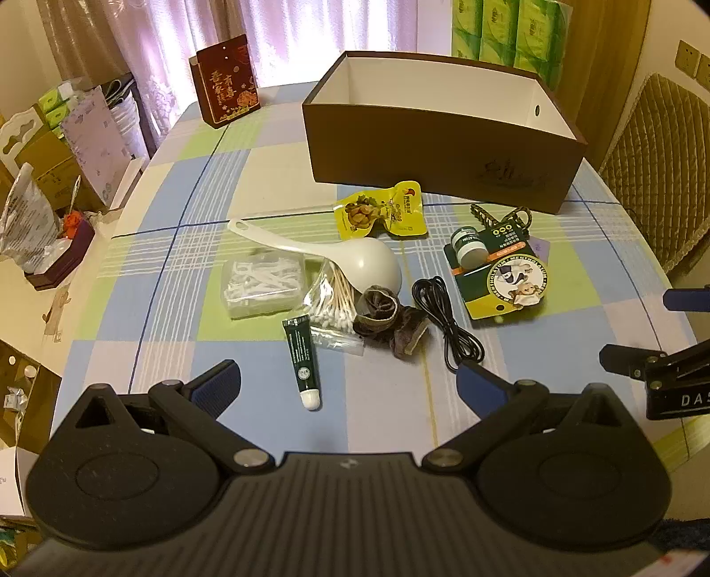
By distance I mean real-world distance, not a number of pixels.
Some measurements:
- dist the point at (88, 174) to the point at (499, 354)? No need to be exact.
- 129cm
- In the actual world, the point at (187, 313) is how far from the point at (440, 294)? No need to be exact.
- 26cm
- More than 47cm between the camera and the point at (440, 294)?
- no
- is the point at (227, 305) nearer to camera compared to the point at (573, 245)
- yes
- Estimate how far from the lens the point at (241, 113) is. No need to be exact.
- 58cm
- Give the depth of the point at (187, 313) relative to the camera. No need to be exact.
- 33cm
